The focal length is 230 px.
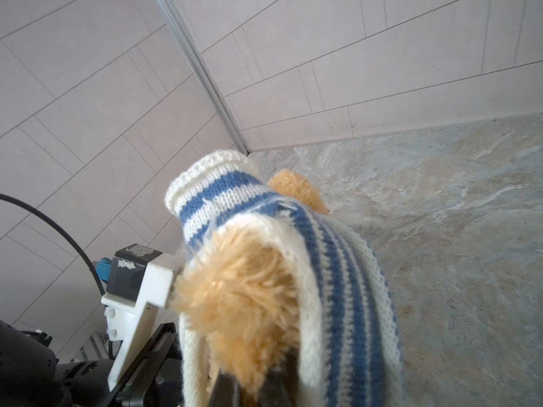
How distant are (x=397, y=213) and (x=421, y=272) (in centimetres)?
11.1

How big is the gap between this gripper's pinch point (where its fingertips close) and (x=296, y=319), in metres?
0.04

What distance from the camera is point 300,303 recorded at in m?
0.07

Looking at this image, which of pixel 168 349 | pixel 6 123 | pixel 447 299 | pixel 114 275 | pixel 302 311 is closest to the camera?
pixel 302 311

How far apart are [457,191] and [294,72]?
17.35 inches

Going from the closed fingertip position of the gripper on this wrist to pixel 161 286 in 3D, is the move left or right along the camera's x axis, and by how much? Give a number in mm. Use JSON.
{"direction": "left", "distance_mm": 65}

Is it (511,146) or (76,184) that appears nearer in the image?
(511,146)

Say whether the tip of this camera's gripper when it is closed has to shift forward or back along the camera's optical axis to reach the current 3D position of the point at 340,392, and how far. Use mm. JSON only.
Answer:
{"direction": "back", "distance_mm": 19}

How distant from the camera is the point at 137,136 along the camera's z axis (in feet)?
2.03

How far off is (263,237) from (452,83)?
1.942 ft

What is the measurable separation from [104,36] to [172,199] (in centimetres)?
70.5

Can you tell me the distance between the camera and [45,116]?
18.51 inches

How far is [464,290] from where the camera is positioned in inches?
12.29

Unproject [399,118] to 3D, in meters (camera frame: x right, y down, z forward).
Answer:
(0.291, -0.180, 0.587)

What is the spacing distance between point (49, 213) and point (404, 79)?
0.83 metres

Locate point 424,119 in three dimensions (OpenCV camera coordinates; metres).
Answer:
(0.330, -0.169, 0.564)

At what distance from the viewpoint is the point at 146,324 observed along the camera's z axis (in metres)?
0.16

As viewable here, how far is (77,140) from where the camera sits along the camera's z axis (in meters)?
0.51

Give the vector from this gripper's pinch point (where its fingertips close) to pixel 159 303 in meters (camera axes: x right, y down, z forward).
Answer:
(-0.067, 0.010, 0.060)

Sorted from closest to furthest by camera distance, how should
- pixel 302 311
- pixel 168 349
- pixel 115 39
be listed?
pixel 302 311
pixel 168 349
pixel 115 39

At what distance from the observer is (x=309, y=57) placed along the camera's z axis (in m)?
0.59

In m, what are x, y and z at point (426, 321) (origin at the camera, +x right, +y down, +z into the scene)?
(0.191, 0.138, 0.303)

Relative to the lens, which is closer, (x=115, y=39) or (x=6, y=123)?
(x=6, y=123)

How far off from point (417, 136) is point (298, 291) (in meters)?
0.57

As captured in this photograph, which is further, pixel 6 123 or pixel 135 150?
pixel 135 150

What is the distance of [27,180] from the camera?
446mm

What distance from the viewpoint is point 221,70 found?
722 millimetres
